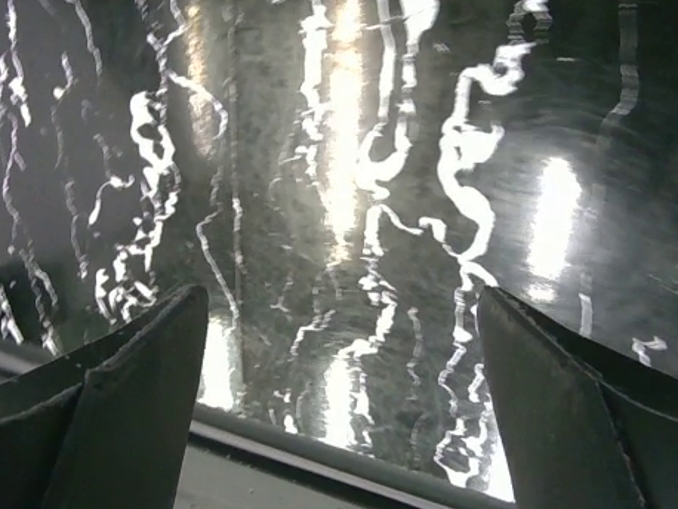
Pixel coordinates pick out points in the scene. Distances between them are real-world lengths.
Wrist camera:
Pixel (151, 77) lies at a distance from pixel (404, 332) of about 19 cm.
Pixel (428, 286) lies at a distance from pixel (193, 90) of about 15 cm.
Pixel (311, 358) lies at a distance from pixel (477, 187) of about 14 cm.
